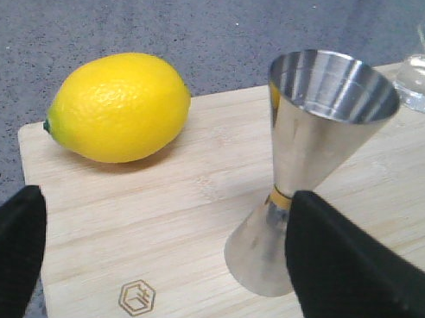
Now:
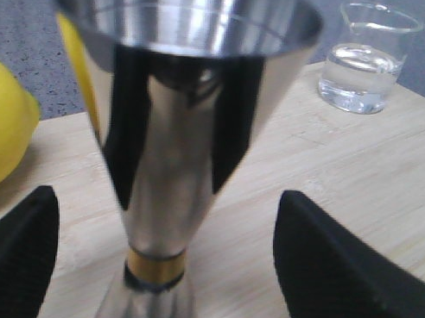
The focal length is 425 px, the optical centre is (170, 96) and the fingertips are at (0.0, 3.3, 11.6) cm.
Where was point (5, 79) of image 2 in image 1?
[177, 79]
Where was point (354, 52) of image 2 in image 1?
out of view
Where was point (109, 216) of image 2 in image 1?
[233, 171]
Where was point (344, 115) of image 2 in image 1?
[410, 114]
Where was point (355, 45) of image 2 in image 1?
out of view
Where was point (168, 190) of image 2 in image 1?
[303, 172]
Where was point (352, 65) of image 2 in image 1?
[423, 74]
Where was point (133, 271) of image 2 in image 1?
[274, 202]
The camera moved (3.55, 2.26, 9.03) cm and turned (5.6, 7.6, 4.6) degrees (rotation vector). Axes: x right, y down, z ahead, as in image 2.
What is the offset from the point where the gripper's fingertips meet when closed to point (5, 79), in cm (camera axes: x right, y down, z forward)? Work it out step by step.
Match in image 1: (177, 79)
Lens distortion: small
Without the rotation = (177, 79) rotated by (-5.6, -7.6, -4.6) degrees = (121, 122)
Disparity in x = 121 - 5 = 116 px
Pixels from centre = 121 - 170 = -49 px
Depth = (focal length * move right - pixels from centre * move ahead) / disparity = (425 * 3.55 - (-49) * 9.03) / 116 = (1508.75 - (-442.47)) / 116 = 1951.22 / 116 = 16.8 cm
Right of the camera = (x - centre x) * depth / focal length = (5 - 170) * 16.8 / 425 = -6.5 cm
Down from the camera = (y - centre y) * depth / focal length = (79 - 96) * 16.8 / 425 = -0.7 cm
From the fingertips = (right, down, depth) - fingertips = (-6.5, -0.7, 16.8) - (0.0, 3.3, 11.6) = (-6.5, -4.0, 5.2) cm
Between the fingers? no
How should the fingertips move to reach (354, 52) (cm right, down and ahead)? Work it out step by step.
Match in image 1: out of view, so can't triangulate
Depth: about 26.5 cm
Right of the camera = (x - centre x) * depth / focal length = (354 - 170) * 26.5 / 425 = 11.5 cm
Down from the camera = (y - centre y) * depth / focal length = (52 - 96) * 26.5 / 425 = -2.7 cm
From the fingertips = (right, down, depth) - fingertips = (11.5, -2.7, 26.5) - (0.0, 3.3, 11.6) = (11.5, -6.0, 14.9) cm
Between the fingers? no
